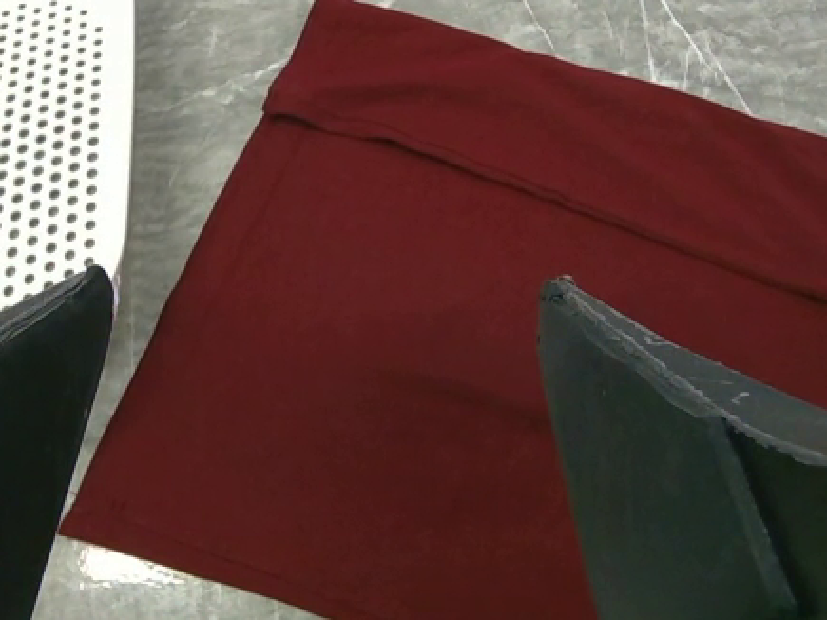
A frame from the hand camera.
[request] Looking at this frame, how far are the fingertips from the red cloth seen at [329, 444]? Measure in centimetres. No need to be exact. Use a full sentence.
[reply] From the end effector fingertips to the red cloth it is 24 centimetres.
